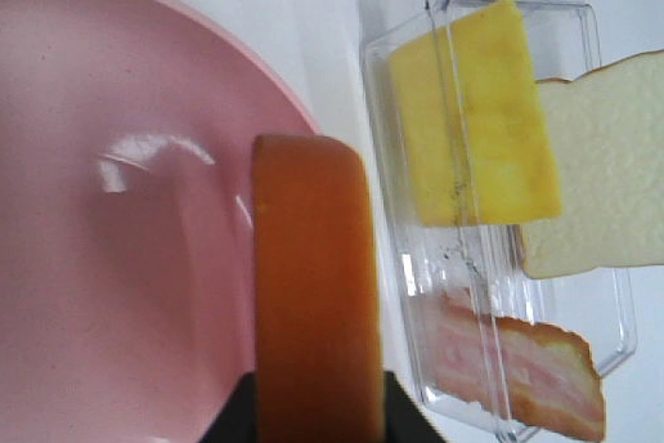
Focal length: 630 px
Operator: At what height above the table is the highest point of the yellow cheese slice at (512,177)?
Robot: Its top is 83 millimeters up.
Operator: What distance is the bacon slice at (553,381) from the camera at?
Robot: 240 millimeters from the camera.
